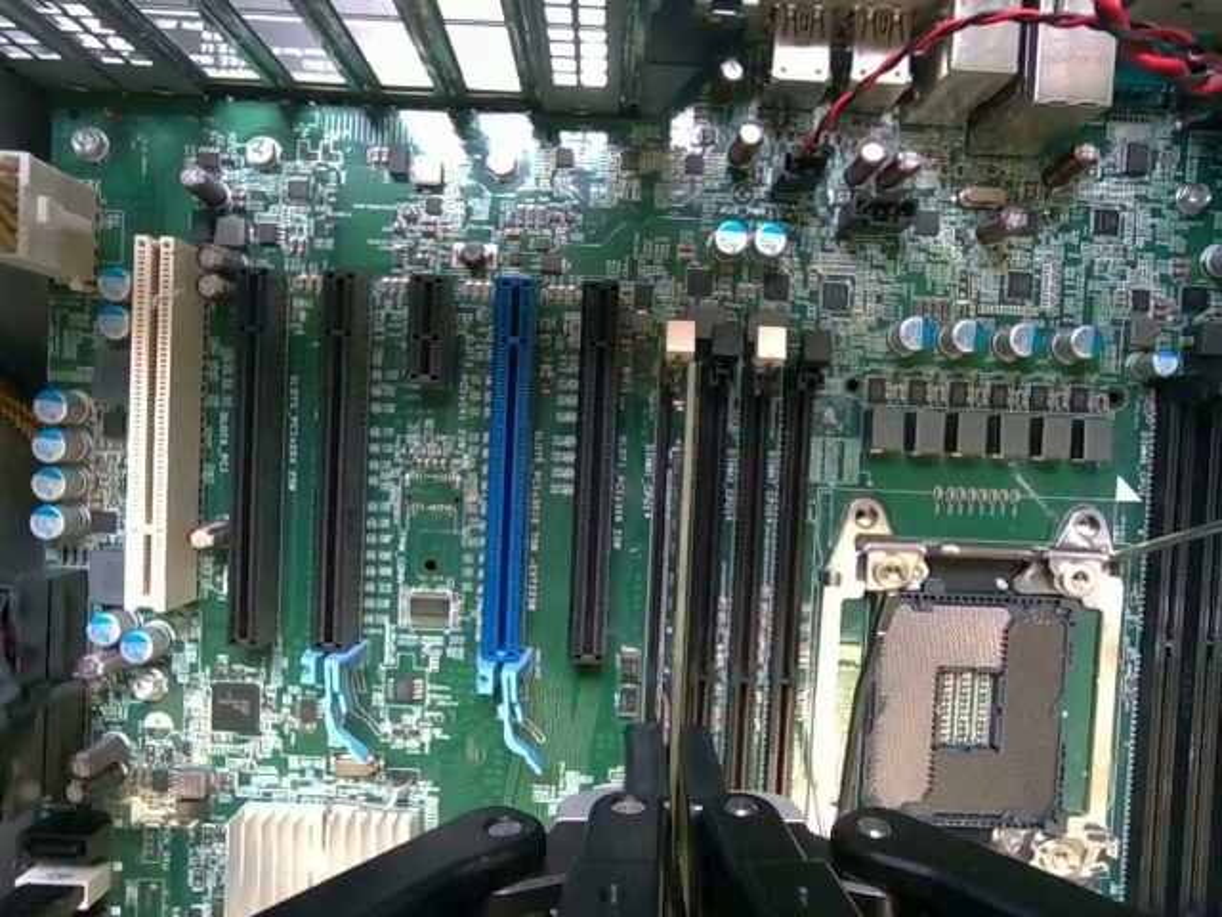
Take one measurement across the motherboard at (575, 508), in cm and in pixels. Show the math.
Actual size ≈ 26.9 cm
Endpoints: (41, 508), (1144, 508)
Apparent size = 1144 − 41 = 1103 px
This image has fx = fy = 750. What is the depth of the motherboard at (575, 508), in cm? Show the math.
Depth = focal length × actual size / apparent size = 750 × 26.9 / 1103 = 18.3 cm
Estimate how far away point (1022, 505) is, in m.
0.187
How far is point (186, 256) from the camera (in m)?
0.172
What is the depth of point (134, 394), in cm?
16.9
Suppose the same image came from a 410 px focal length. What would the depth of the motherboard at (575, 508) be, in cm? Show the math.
Depth = focal length × actual size / apparent size = 410 × 26.9 / 1103 = 10.0 cm
